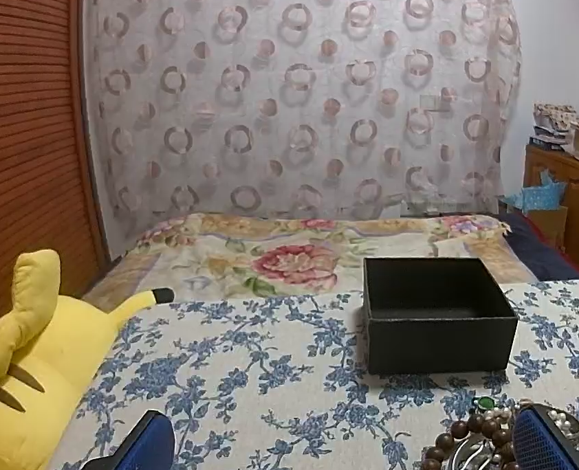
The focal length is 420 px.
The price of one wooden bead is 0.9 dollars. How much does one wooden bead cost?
0.9 dollars
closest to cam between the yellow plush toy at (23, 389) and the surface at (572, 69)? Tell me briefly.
Looks like the yellow plush toy at (23, 389).
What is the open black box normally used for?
It is used for holding or storing small items.
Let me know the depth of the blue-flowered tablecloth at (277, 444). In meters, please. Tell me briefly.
Somewhere near 0.28 m.
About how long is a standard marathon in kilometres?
About 42 kilometres
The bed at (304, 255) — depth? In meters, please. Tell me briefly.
Roughly 1.33 m.
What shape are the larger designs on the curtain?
Rings
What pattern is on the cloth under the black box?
Blue flowers and leaves
